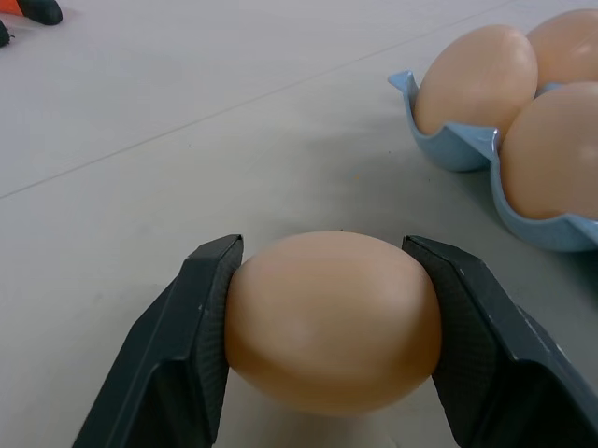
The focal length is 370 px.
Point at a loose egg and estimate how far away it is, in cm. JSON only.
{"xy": [333, 319], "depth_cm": 6.8}
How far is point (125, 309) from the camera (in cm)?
10.9
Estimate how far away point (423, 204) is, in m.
0.140
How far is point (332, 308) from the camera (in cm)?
6.9
